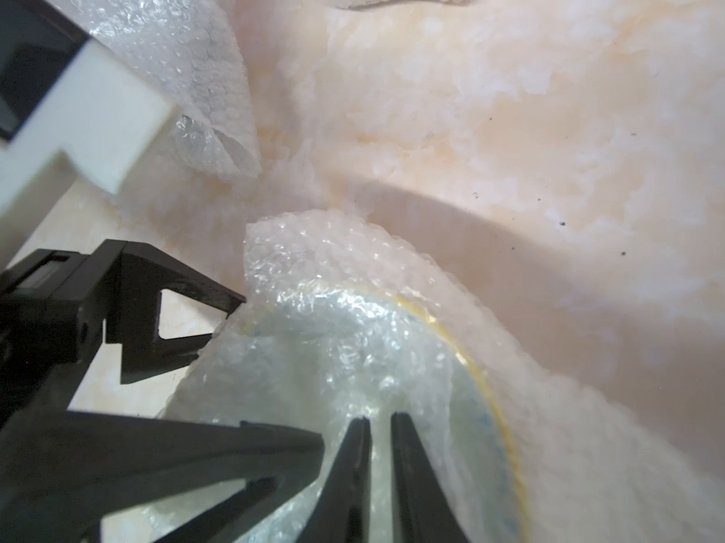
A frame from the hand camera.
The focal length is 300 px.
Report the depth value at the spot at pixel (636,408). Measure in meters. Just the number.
0.113
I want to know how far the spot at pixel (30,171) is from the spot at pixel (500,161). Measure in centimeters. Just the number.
17.8
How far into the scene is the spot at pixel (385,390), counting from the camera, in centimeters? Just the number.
10.6
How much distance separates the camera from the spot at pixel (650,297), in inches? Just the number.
4.7
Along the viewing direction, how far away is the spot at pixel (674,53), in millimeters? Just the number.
134
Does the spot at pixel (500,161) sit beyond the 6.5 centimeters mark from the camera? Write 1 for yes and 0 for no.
1
